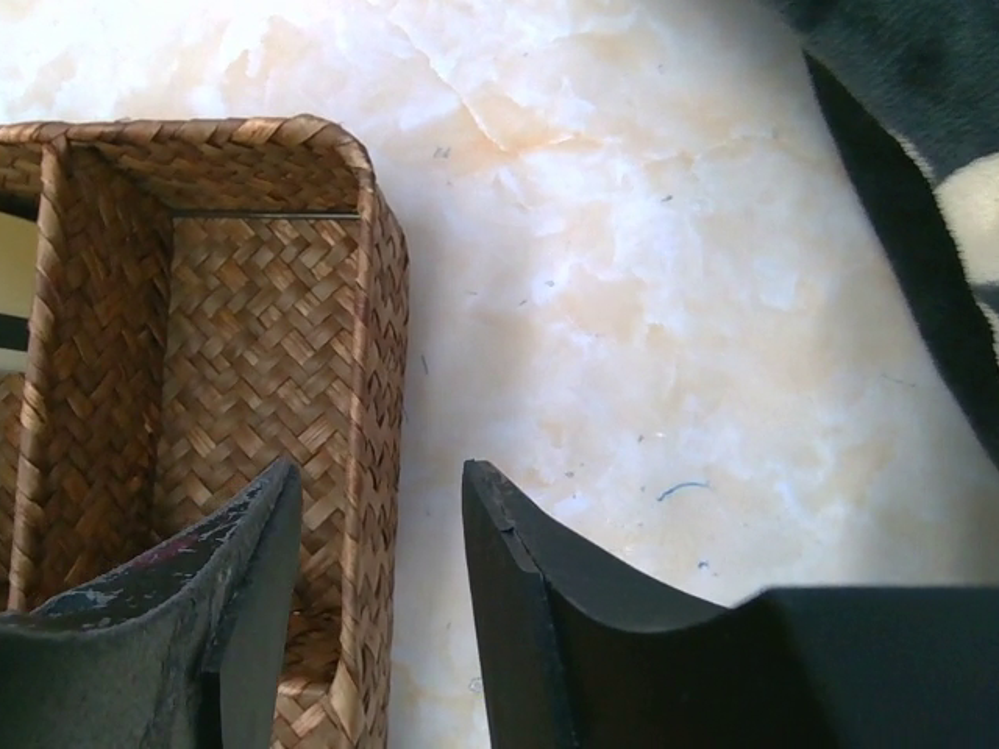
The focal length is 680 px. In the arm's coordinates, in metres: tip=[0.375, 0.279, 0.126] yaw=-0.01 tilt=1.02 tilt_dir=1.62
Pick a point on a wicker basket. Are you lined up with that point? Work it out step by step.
Wicker basket: at (219, 319)
Going straight down, the gripper lands at: (416, 475)
Offset right in the image ≈ -0.076 m
Offset up in the image ≈ 0.060 m
Image right, in the arm's axes = (cos(yaw), sin(yaw)) = (cos(-0.01), sin(-0.01)) = (1.000, -0.010)
Image up, in the arm's axes = (-sin(yaw), cos(yaw)) = (0.010, 1.000)
Move = offset right × image right + offset up × image up = -0.076 × (1.000, -0.010) + 0.060 × (0.010, 1.000) = (-0.075, 0.061) m
Target = tip + move = (0.375, 0.279) + (-0.075, 0.061) = (0.300, 0.340) m
Distance to move = √((-0.075)² + 0.061²) = 0.097 m
Lined up (within 0.02 m)? 0.097 ≥ 0.02, so no
